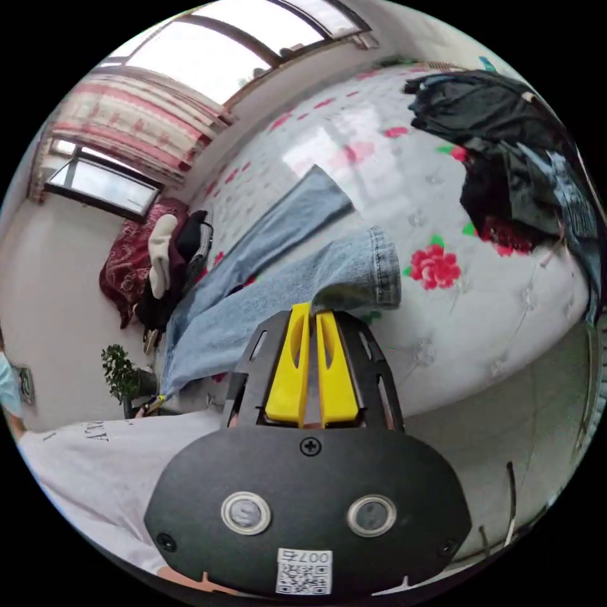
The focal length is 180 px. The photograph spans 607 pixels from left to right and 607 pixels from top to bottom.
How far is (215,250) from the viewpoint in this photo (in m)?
0.63

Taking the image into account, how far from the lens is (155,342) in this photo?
3.293ft

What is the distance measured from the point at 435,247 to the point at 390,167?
0.21 metres

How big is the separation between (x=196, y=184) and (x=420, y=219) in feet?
5.92

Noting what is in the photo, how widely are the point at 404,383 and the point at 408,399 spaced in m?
0.02

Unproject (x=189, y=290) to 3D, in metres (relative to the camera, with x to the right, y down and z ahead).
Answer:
(-0.540, -0.090, 0.720)

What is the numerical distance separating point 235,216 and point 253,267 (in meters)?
0.34

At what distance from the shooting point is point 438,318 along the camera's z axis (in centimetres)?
18.8

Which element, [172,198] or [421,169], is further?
[172,198]

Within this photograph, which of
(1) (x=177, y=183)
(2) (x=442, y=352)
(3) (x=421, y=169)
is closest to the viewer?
(2) (x=442, y=352)

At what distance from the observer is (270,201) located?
474mm

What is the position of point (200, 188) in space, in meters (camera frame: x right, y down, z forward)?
(-0.953, -1.109, 1.223)

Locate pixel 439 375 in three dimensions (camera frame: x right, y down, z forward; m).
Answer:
(0.164, 0.081, 0.172)

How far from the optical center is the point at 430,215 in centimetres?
21.4

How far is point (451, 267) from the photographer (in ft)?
0.62

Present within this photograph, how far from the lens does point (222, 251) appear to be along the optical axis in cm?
58.5

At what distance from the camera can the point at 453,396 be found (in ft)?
0.51

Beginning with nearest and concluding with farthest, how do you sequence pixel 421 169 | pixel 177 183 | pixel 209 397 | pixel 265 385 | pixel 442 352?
pixel 265 385 → pixel 442 352 → pixel 421 169 → pixel 209 397 → pixel 177 183

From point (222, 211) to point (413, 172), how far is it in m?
0.79

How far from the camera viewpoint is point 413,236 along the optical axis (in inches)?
8.95

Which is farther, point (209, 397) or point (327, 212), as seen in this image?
point (209, 397)

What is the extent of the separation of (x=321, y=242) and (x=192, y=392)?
0.65 m
